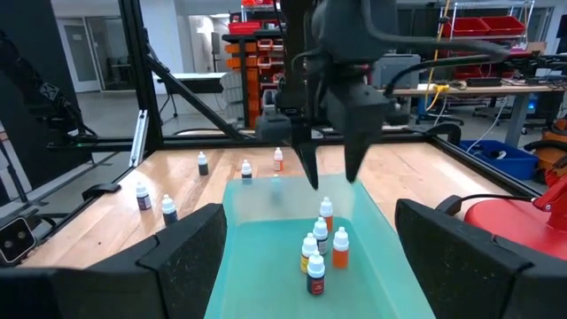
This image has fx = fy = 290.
> After releasing the white cap at <325, 211>, which way in the camera image should the wrist move to get to the red-based desk lamp, right or left?
A: left
B: right
B
> Right or left: which direction should I push the red-based desk lamp to widen its gap from the photo's centre line?
A: left
B: right
B
